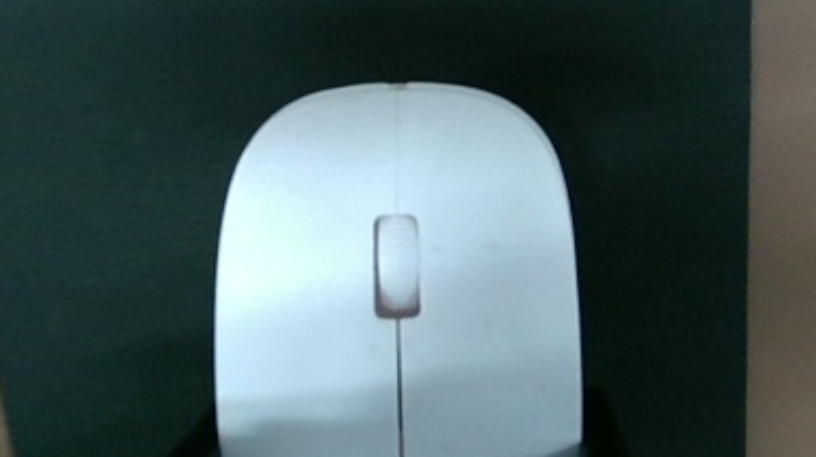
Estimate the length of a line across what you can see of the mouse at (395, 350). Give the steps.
Real size ≈ 5.6 cm
Opposite edges: (214, 350), (579, 350)
Apparent size = 579 - 214 = 365 px
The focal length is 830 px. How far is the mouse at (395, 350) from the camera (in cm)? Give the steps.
Distance from the camera = focal length * real size / apparent size = 830 * 5.6 / 365 = 12.7 cm
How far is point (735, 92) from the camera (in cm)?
16.4
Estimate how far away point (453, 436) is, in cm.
12.5
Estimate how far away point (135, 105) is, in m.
0.163
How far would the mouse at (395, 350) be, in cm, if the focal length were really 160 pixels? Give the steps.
Distance from the camera = focal length * real size / apparent size = 160 * 5.6 / 365 = 2.5 cm
